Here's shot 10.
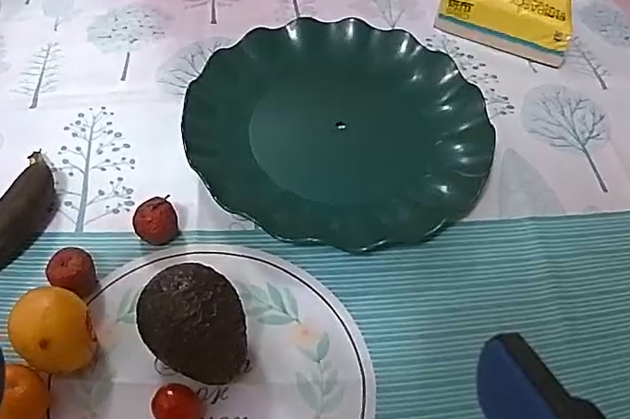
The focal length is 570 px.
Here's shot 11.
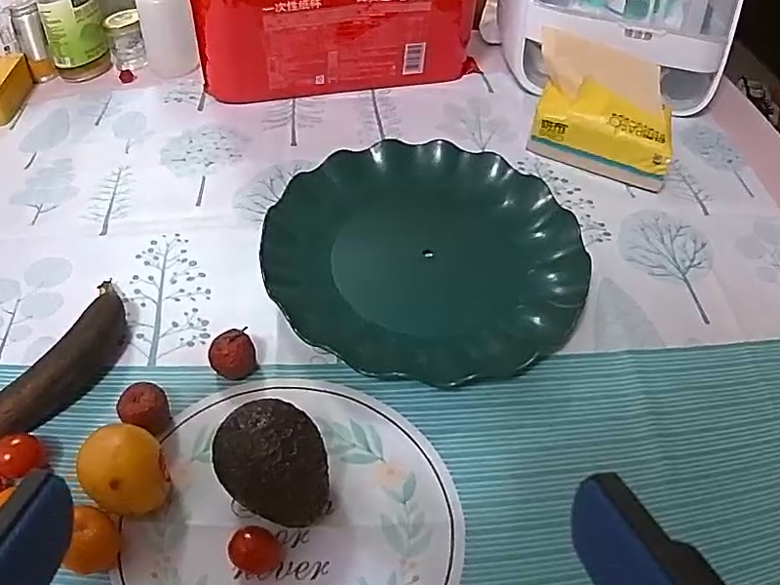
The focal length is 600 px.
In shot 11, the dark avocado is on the left.
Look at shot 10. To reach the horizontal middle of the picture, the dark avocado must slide right.
